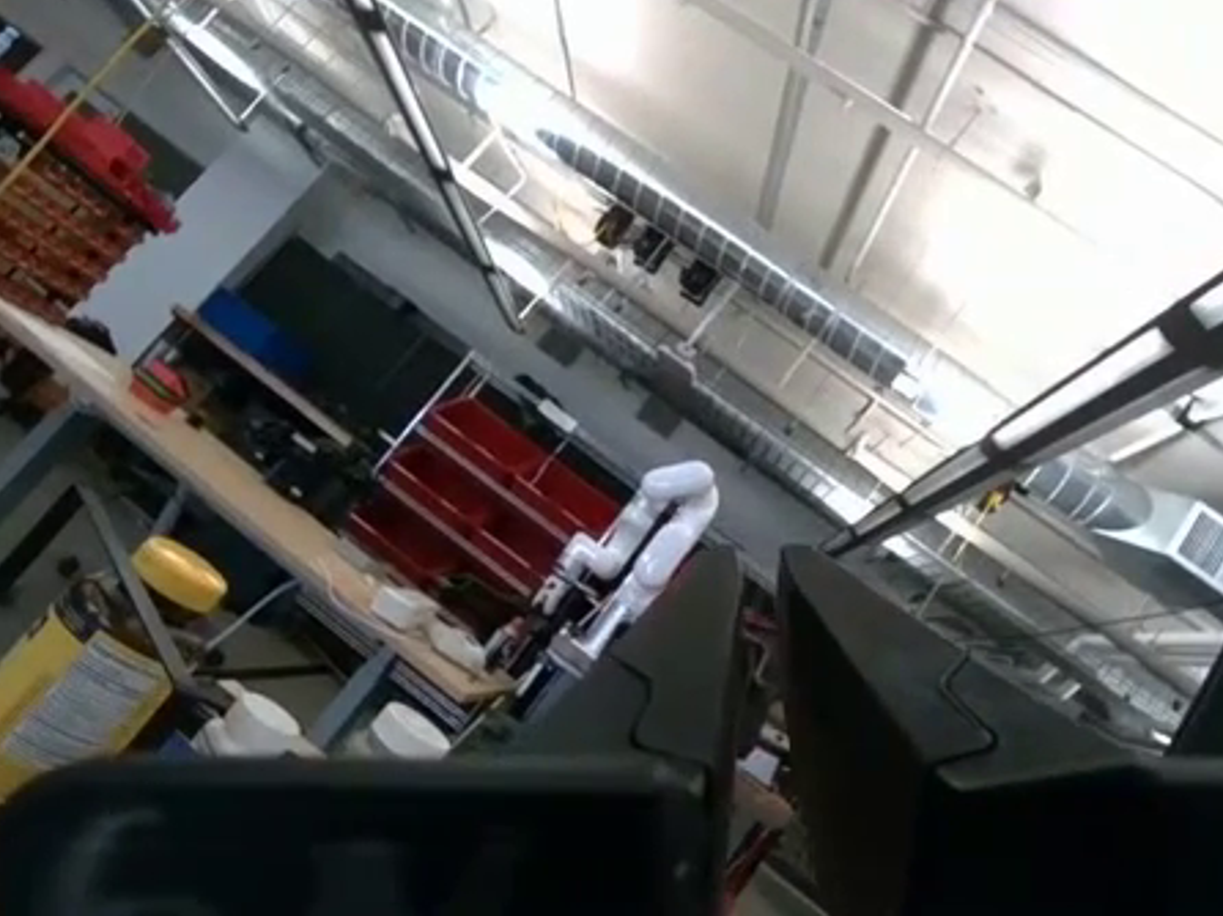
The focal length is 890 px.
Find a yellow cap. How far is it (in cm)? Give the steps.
Position in the image: (176, 571)
Edge pixels: (134, 552), (222, 596)
Size in the image = sqrt((222 - 134)^2 + (596 - 552)^2) = 98 px
Real size ≈ 4.8 cm
Distance from the camera = focal length * real size / size in the image = 890 * 4.8 / 98 = 43.6 cm
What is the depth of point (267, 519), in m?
2.518
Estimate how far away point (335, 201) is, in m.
5.078
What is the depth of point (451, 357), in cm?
497.2
